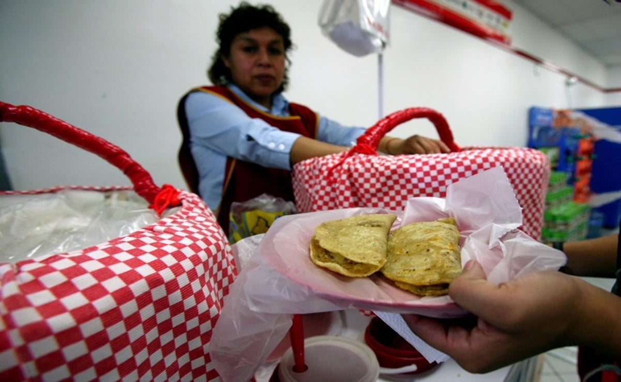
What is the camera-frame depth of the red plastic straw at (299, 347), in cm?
44.4
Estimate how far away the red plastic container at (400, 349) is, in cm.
53.0
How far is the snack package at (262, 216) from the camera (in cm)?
75.7
